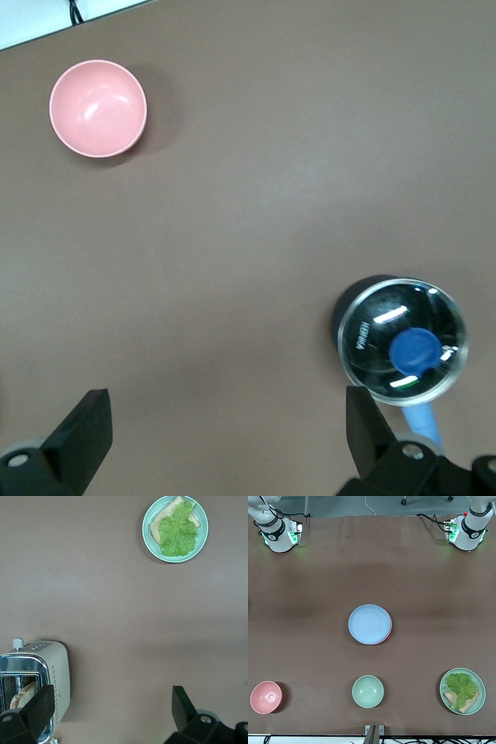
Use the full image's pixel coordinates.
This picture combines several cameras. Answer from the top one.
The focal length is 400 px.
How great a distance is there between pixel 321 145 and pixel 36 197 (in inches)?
17.66

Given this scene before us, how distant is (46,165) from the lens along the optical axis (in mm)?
621

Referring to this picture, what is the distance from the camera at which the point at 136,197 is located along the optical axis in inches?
24.33

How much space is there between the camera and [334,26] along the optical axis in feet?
1.952

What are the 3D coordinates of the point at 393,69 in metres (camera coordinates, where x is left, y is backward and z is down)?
(-0.220, -0.595, -0.270)

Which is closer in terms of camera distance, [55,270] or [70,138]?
[70,138]

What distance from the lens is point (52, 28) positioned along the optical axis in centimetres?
60.9

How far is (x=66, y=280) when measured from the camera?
0.628 m

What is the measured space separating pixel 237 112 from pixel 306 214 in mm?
186

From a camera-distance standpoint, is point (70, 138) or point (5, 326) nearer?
point (70, 138)

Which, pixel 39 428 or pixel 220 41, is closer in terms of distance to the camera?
pixel 220 41

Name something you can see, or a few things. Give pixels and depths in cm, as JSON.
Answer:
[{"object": "pink bowl", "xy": [96, 108], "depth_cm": 60.5}, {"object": "saucepan", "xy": [403, 339], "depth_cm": 50.8}]

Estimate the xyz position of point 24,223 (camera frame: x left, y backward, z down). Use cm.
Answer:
(34.9, -62.6, -3.8)

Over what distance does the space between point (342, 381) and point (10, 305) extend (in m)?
0.536

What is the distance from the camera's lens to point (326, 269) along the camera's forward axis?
0.613 meters

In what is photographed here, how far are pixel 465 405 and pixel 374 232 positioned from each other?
12.18 inches

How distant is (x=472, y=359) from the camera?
0.613 m

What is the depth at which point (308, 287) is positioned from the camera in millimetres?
615
